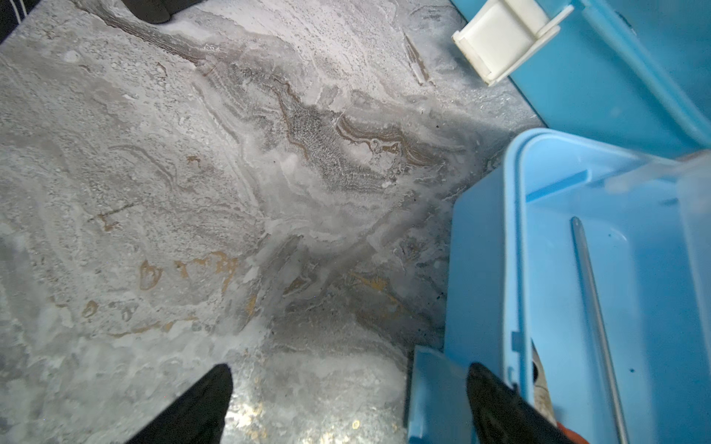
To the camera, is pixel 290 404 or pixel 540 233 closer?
pixel 290 404

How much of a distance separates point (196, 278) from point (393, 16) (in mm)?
240

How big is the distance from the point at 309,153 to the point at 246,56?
85 millimetres

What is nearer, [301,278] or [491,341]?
[491,341]

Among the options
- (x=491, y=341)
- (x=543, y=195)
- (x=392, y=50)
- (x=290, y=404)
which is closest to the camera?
(x=491, y=341)

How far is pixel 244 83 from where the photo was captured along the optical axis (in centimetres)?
18.1

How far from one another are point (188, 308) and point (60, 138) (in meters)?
0.132

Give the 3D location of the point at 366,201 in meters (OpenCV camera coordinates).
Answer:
(0.011, -0.006, 0.175)

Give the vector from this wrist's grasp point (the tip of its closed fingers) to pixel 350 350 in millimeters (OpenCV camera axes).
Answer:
(0, 30, 58)

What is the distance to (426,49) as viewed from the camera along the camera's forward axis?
20.7cm

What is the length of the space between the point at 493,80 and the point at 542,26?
0.123 ft

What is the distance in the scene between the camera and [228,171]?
0.167 metres

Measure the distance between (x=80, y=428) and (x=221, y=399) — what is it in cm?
11.7

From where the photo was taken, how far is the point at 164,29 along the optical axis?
18.2 cm

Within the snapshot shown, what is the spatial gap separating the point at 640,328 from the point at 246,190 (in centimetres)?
29.0

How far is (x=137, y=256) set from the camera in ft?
0.492

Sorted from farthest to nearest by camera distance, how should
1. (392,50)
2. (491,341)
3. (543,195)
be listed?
(392,50), (543,195), (491,341)

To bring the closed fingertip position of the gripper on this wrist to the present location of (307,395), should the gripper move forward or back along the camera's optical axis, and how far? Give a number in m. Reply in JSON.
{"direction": "forward", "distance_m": 0.050}

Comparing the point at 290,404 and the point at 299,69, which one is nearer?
the point at 290,404

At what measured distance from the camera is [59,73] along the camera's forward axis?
16.6 cm

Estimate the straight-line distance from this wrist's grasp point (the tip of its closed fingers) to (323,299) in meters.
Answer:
0.065

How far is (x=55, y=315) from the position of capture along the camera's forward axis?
139 millimetres

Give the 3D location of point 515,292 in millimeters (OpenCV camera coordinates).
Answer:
(70, 32, 105)

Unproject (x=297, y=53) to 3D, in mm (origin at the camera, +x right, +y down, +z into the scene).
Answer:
(-41, -114, 192)

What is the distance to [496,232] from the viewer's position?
120mm

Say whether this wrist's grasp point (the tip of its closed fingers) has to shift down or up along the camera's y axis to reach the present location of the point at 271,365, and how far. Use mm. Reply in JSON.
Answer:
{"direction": "down", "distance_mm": 35}

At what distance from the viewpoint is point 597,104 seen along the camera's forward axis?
0.164m
